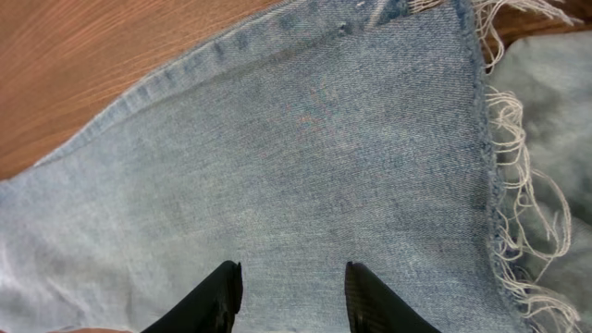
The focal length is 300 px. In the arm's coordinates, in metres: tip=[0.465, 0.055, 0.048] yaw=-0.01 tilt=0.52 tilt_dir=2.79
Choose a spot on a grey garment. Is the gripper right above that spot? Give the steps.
Grey garment: pixel (289, 157)
Going straight down, the gripper lands at: (351, 211)
Offset right in the picture ≈ -0.035 m
Offset up in the picture ≈ 0.022 m
Picture right, in the arm's axes = (cos(yaw), sin(yaw)) = (cos(-0.01), sin(-0.01)) = (1.000, -0.010)
Picture up, in the arm's axes = (-sin(yaw), cos(yaw)) = (0.010, 1.000)
Move = offset right × picture right + offset up × picture up = -0.035 × (1.000, -0.010) + 0.022 × (0.010, 1.000) = (-0.035, 0.022) m
New position = tip + move = (0.465, 0.055) + (-0.035, 0.022) = (0.430, 0.077) m
Length of the move = √((-0.035)² + 0.022²) = 0.041 m
Lined up (within 0.02 m)? 0.041 ≥ 0.02, so no
